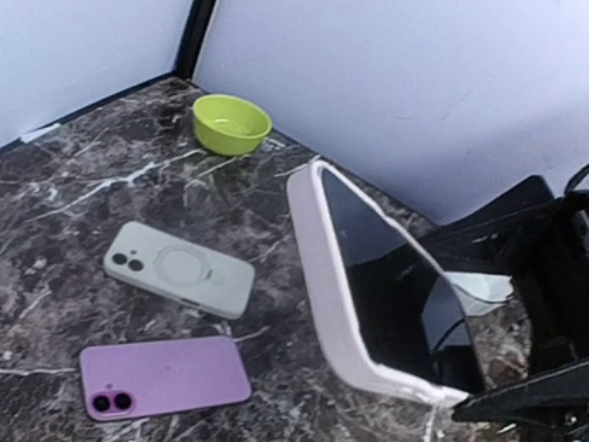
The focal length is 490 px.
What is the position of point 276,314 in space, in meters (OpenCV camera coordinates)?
(-0.019, 0.097, 0.499)

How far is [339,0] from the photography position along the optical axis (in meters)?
0.721

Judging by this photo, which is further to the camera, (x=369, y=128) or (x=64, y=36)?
(x=369, y=128)

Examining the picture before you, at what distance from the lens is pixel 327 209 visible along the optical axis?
0.471 feet

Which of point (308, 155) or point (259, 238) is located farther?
point (308, 155)

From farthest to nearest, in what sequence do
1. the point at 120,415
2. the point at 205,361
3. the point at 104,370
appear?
the point at 205,361, the point at 104,370, the point at 120,415

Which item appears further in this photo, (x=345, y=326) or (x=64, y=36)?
(x=64, y=36)

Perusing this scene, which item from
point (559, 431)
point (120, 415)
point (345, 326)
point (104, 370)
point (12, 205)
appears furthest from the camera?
point (12, 205)

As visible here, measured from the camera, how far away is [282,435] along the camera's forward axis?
0.396 m

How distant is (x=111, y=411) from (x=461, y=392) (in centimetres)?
28.6

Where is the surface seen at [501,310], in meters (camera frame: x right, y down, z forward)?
(0.293, 0.124, 0.640)

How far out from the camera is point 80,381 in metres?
0.368

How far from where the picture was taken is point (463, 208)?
0.786 m

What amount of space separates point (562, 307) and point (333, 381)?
11.02 inches

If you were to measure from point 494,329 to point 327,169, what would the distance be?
1.765 feet

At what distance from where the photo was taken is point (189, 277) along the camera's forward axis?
0.482 meters

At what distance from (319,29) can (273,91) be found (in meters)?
0.144

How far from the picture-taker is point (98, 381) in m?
0.367

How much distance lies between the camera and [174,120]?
714 mm

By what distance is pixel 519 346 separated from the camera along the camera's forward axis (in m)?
0.598

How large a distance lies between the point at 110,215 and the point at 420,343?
442 millimetres

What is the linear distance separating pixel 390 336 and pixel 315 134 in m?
0.730

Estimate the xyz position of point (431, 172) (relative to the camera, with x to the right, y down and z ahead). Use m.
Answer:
(0.225, -0.082, 0.782)
